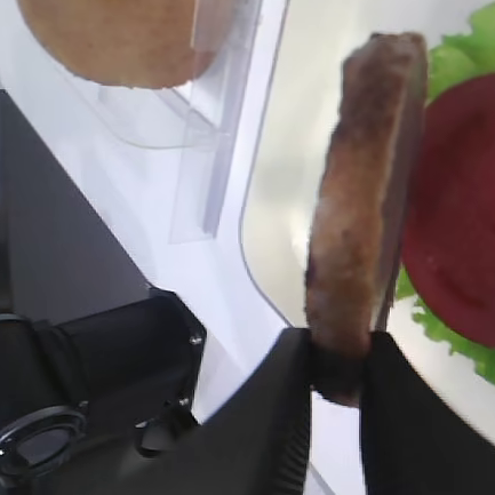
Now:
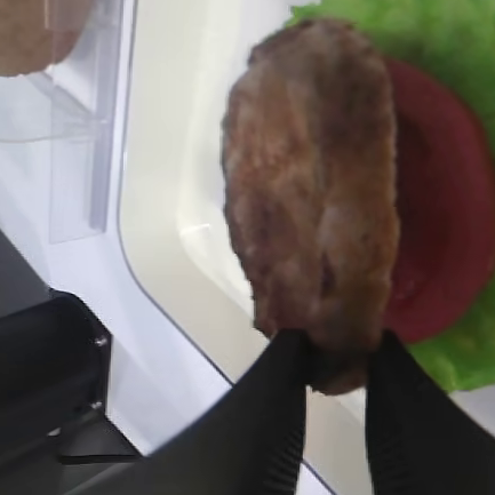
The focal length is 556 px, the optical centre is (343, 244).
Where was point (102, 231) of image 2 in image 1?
[212, 236]
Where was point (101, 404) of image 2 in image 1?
[188, 401]
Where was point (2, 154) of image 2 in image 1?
[120, 162]
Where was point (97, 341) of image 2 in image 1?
[192, 339]
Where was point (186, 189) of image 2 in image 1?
[303, 199]
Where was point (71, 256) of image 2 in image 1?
[178, 258]
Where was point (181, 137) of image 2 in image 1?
[304, 152]
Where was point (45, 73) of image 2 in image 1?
[172, 89]
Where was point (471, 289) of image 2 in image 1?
out of view
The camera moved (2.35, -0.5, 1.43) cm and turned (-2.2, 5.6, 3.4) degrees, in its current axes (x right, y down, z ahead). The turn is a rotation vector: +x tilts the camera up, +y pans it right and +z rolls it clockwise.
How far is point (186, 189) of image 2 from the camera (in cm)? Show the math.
In image 1: (303, 199)
Lens distortion: small
With the camera's turn undone = (303, 199) rotated by (2.2, -5.6, -3.4) degrees = (244, 181)
Disparity in x = 244 - 186 = 58 px
Pixels from centre = 244 - 343 = -99 px
Depth = (focal length * move right - pixels from centre * move ahead) / disparity = (556 * 2.35 - (-99) * 1.43) / 58 = (1306.6 - (-141.57)) / 58 = 1448.17 / 58 = 25.0 cm
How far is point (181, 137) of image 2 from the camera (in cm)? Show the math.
In image 1: (304, 152)
Lens distortion: small
With the camera's turn undone = (304, 152) rotated by (2.2, -5.6, -3.4) degrees = (242, 133)
Disparity in x = 242 - 181 = 61 px
Pixels from centre = 242 - 343 = -101 px
Depth = (focal length * move right - pixels from centre * move ahead) / disparity = (556 * 2.35 - (-101) * 1.43) / 61 = (1306.6 - (-144.43)) / 61 = 1451.03 / 61 = 23.8 cm
